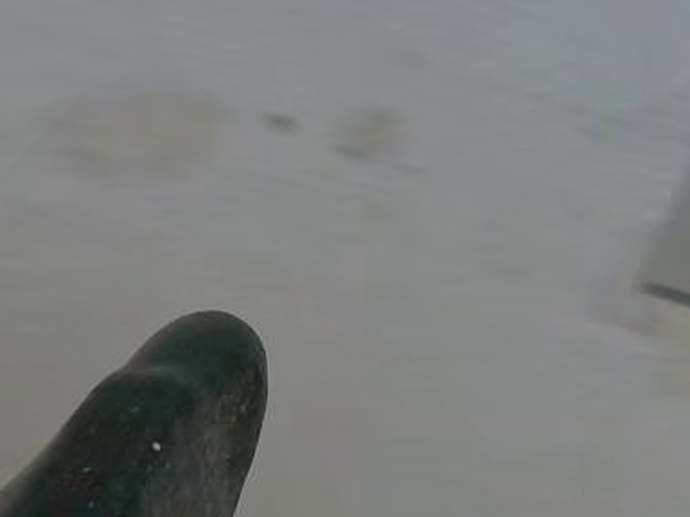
Please tell me the depth of the point at 201,377 as seen from the camera.
(a) 0.08 metres
(b) 0.12 metres
-> (a)
Please tell me the depth of the point at 590,246 as seen from the camera.
(a) 0.20 metres
(b) 0.35 metres
-> (b)
Please tell me the depth of the point at 53,454 as seen from the camera.
(a) 0.04 metres
(b) 0.22 metres
(c) 0.12 metres
(d) 0.07 metres
-> (d)
